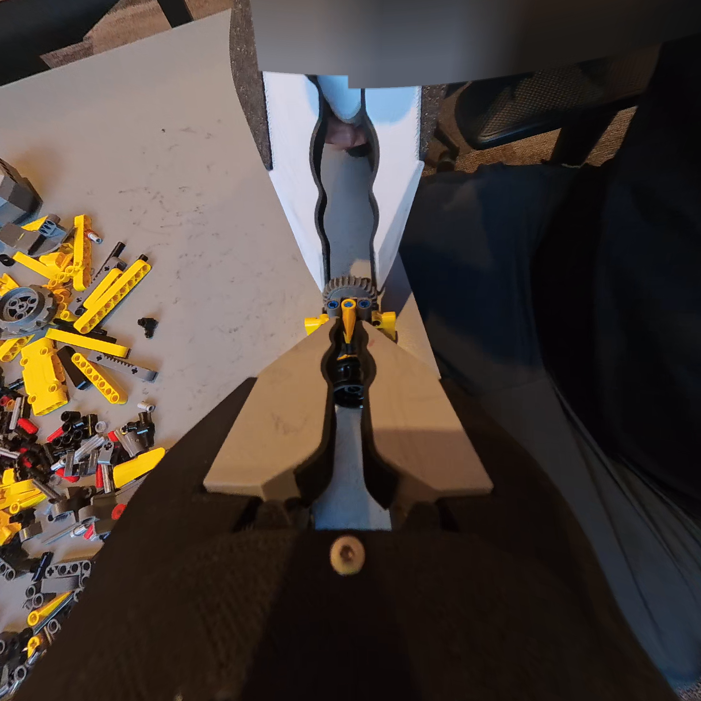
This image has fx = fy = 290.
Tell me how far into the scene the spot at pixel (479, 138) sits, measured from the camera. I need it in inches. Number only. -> 11.3
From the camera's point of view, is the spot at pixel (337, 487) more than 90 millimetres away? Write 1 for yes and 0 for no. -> 1
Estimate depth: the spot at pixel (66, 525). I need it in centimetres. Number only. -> 19.8
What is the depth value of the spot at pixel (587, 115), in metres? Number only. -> 0.279
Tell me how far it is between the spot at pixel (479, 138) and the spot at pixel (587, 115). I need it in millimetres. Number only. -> 101
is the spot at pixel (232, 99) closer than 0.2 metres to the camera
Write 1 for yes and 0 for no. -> 0
